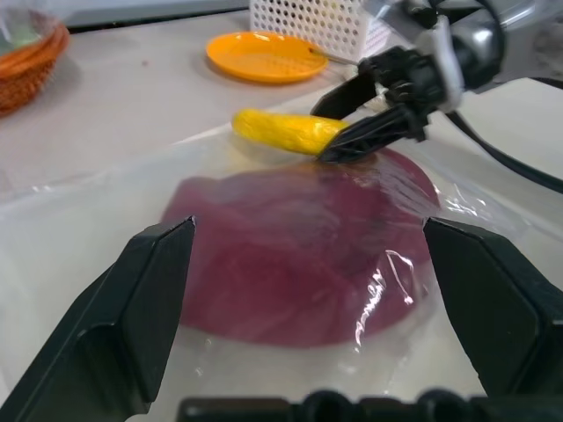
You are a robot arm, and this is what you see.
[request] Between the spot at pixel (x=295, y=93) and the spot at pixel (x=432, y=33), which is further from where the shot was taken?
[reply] spot at pixel (x=295, y=93)
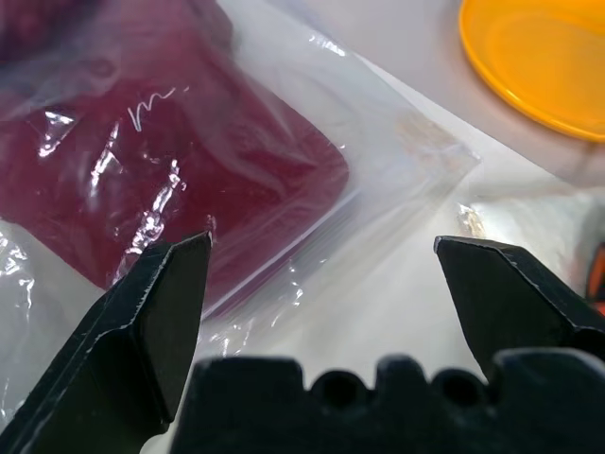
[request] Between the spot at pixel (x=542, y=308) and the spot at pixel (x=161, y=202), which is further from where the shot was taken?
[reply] spot at pixel (x=161, y=202)
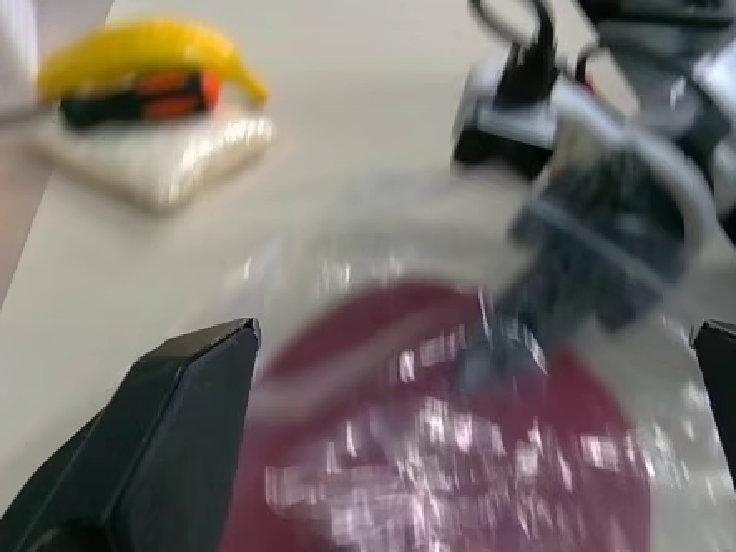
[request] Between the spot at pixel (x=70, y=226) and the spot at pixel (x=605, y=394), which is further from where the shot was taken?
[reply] spot at pixel (x=70, y=226)
